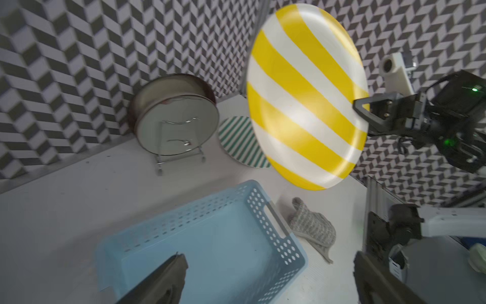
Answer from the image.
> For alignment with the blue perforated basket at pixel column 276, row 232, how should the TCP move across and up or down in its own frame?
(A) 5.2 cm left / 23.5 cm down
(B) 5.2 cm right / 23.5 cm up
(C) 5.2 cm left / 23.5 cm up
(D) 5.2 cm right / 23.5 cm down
(D) 5.2 cm right / 23.5 cm down
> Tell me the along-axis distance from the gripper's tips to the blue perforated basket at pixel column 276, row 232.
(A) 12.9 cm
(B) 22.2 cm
(B) 22.2 cm
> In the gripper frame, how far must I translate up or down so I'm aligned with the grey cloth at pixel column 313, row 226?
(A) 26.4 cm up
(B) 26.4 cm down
(B) 26.4 cm down
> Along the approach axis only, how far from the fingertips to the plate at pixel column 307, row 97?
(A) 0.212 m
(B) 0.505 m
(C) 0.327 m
(A) 0.212 m
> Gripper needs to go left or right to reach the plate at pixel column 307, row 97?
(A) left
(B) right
(B) right
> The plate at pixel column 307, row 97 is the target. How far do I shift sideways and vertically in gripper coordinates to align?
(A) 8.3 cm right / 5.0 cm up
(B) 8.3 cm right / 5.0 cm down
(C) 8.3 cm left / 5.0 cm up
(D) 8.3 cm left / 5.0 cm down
(A) 8.3 cm right / 5.0 cm up
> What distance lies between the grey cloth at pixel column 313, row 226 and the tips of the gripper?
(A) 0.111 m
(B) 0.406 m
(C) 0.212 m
(B) 0.406 m
